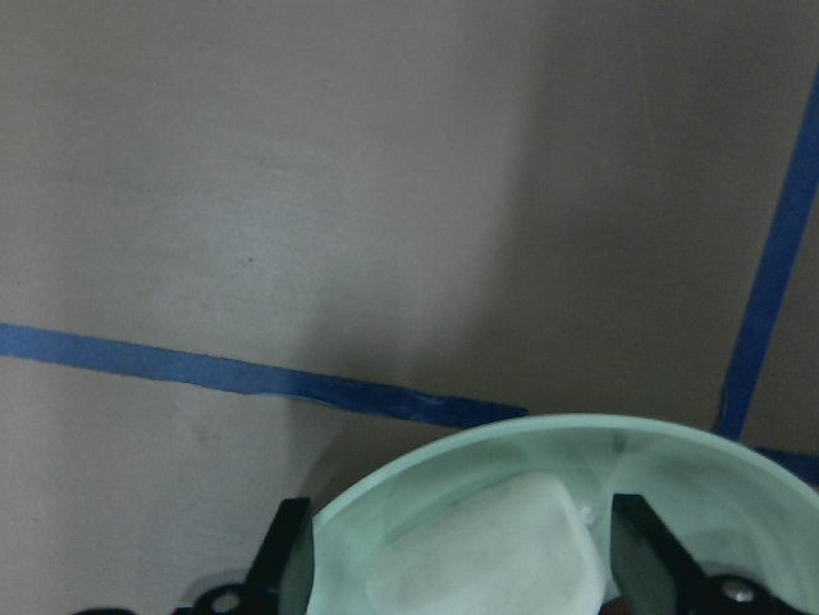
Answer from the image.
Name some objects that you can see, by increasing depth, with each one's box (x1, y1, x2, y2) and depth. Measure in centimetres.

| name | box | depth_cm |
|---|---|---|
| white sponge | [367, 473, 605, 615] | 15.3 |
| light green bowl | [308, 415, 819, 615] | 17.5 |

